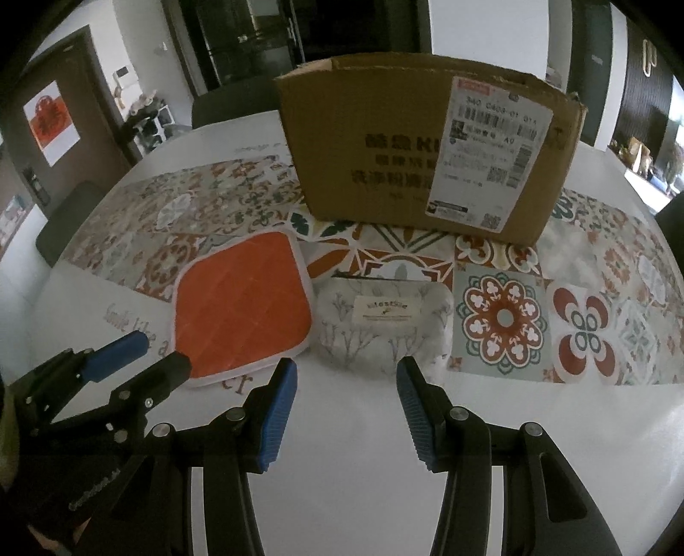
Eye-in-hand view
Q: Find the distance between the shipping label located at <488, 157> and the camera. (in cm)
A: The shipping label located at <488, 157> sits about 15.4 cm away.
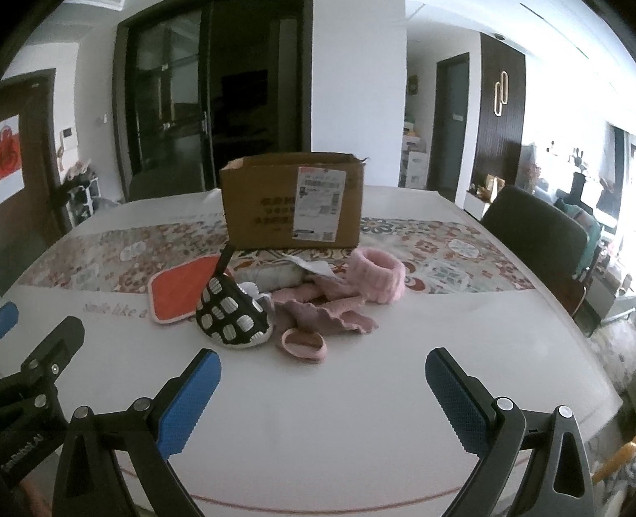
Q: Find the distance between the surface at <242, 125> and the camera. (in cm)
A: The surface at <242, 125> sits about 157.9 cm away.
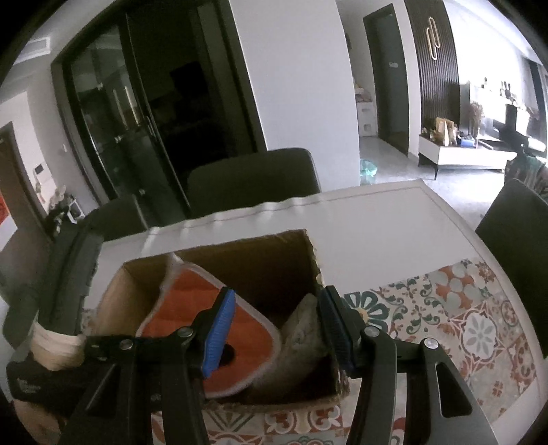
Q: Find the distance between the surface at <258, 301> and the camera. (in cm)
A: The surface at <258, 301> sits about 25.5 cm away.
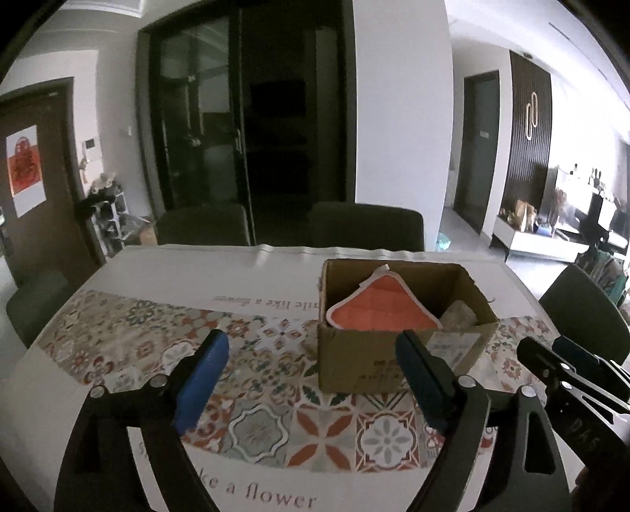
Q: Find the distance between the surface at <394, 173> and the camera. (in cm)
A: The surface at <394, 173> sits about 132.4 cm away.
